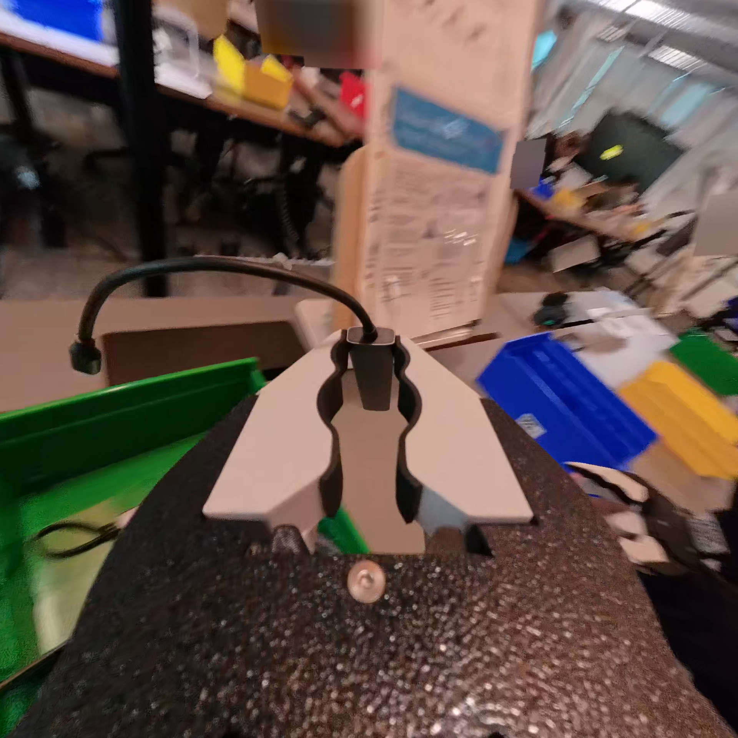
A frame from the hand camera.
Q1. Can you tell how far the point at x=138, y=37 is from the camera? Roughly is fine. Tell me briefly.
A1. Around 40 centimeters.

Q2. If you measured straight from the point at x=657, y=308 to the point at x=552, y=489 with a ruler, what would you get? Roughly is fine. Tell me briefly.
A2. Looks like 140 centimeters.

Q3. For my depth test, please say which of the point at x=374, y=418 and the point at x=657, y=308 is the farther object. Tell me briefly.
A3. It would be the point at x=657, y=308.

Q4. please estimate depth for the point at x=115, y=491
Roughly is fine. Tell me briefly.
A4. Estimated at 29 centimeters.

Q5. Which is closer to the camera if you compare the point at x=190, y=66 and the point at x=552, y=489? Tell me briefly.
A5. The point at x=552, y=489, by the look of it.

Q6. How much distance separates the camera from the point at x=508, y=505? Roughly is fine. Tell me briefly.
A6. Roughly 7 centimeters from the viewpoint.

